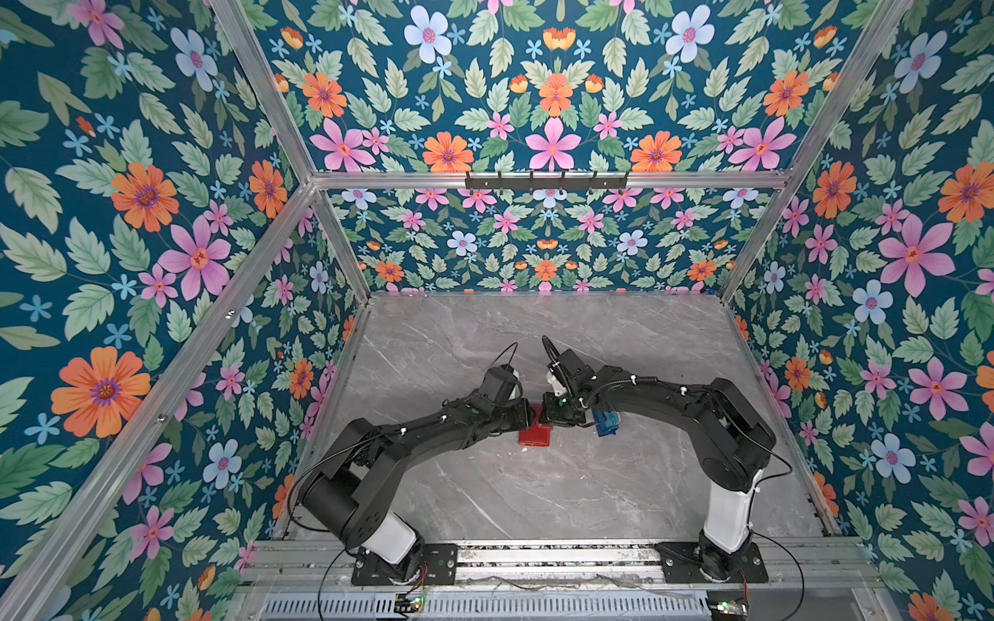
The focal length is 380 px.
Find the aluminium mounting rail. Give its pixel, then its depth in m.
(495, 565), 0.768 m
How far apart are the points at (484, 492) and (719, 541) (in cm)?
47.3
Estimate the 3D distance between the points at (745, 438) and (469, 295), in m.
0.939
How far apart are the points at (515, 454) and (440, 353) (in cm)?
37.1
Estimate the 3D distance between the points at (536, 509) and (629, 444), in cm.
27.1
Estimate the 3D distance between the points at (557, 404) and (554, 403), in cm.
1.2
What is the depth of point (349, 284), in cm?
120.2
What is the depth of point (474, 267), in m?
1.192
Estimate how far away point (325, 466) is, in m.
0.471
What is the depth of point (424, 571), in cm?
74.9
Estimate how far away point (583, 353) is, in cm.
108.7
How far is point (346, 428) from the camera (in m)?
0.489
